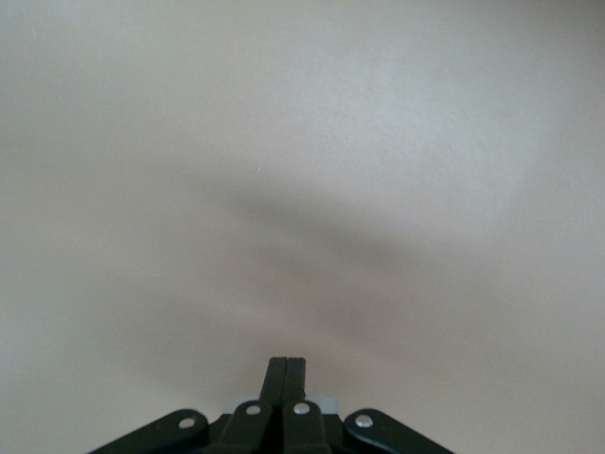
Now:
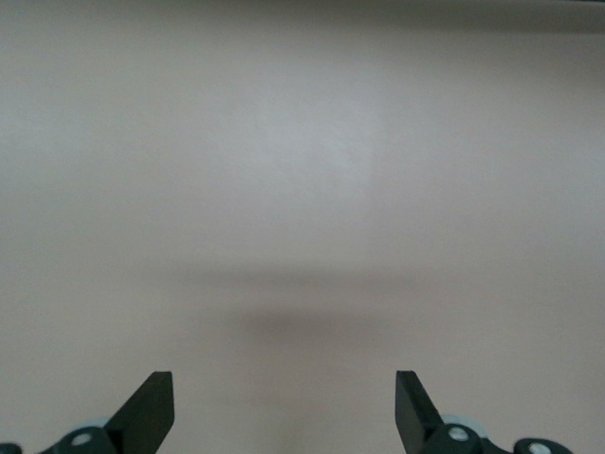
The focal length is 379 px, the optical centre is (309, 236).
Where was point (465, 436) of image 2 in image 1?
on the gripper
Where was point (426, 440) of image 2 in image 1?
on the gripper
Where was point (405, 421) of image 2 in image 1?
on the gripper
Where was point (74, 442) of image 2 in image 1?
on the gripper
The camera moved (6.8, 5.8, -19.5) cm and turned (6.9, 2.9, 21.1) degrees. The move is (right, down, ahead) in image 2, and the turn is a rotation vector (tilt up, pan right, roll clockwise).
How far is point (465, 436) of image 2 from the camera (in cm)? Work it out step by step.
Match in image 1: it moves with the camera, so can't triangulate
Estimated depth: about 10.5 cm
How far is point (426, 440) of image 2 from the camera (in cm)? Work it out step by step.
Match in image 1: it moves with the camera, so can't triangulate
Estimated depth: about 10.9 cm
